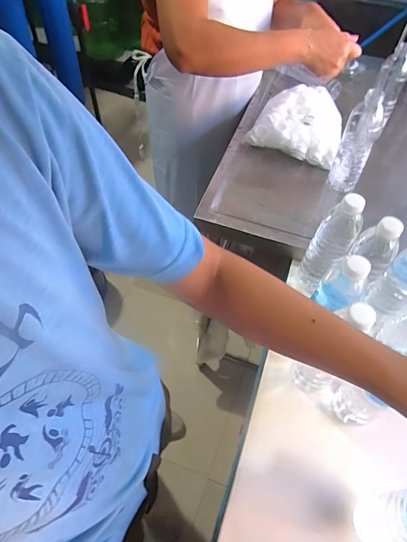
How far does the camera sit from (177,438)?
4.326ft

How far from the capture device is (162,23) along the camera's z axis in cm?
65.9

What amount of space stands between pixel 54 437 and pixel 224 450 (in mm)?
1150

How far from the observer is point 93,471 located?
0.340 metres

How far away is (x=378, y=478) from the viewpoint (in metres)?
0.489

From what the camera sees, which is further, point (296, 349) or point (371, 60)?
point (371, 60)

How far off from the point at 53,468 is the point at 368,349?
11.16 inches

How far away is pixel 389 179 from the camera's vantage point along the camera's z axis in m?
0.991

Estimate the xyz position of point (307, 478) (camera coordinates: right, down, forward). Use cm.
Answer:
(14.4, 28.7, 49.6)

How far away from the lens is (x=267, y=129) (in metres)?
0.816

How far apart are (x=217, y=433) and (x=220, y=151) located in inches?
39.18

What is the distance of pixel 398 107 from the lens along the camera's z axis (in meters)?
1.009

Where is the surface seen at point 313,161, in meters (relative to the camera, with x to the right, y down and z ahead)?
(0.247, -0.246, 0.809)

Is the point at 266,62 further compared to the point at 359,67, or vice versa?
the point at 359,67

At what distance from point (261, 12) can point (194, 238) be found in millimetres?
787

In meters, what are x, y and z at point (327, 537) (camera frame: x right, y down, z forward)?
(0.158, 0.340, 0.457)

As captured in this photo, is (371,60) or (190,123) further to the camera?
(371,60)

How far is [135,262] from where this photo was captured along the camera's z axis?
0.969 feet

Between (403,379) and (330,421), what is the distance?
276 millimetres

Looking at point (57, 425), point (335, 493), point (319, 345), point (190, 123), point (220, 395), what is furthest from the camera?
point (220, 395)

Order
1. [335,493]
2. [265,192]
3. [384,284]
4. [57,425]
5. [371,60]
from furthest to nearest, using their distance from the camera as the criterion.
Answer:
1. [371,60]
2. [265,192]
3. [384,284]
4. [335,493]
5. [57,425]

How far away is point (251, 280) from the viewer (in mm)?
349

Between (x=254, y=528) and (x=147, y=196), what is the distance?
447 millimetres
